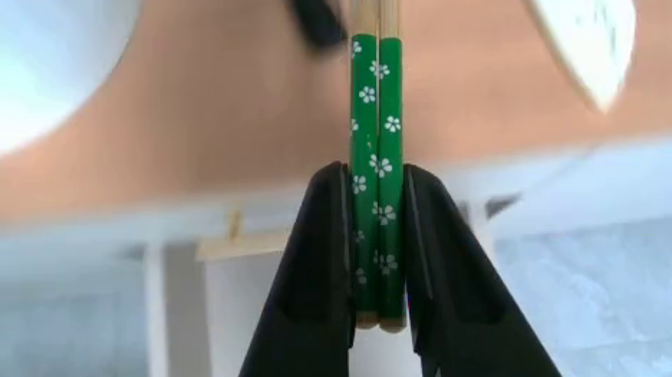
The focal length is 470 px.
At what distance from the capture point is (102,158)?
0.216m

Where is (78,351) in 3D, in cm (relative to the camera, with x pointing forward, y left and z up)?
(94.1, 51.7, -32.9)

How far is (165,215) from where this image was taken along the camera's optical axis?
0.734 feet

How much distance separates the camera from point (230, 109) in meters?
0.221

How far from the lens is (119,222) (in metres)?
0.224

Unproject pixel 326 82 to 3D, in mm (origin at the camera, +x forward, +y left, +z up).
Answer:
(223, 4, 50)

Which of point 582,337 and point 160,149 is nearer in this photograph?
point 160,149

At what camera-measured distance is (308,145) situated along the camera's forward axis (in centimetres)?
21.5

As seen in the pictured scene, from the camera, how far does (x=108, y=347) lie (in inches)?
36.85

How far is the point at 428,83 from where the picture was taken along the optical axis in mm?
220

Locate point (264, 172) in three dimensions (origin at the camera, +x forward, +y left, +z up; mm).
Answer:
(212, 32, 7)

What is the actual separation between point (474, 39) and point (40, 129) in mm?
209

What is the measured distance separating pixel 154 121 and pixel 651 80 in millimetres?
234

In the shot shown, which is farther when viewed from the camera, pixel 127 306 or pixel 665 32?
pixel 127 306

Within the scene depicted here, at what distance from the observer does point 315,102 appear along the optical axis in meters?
0.220

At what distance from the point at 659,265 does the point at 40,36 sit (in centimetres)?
108.1

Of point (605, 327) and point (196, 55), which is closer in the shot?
point (196, 55)

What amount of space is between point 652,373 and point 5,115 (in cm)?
109.7

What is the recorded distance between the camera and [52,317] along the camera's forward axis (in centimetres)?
96.1

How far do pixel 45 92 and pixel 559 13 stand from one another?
24.4cm

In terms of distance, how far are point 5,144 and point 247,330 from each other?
454 millimetres
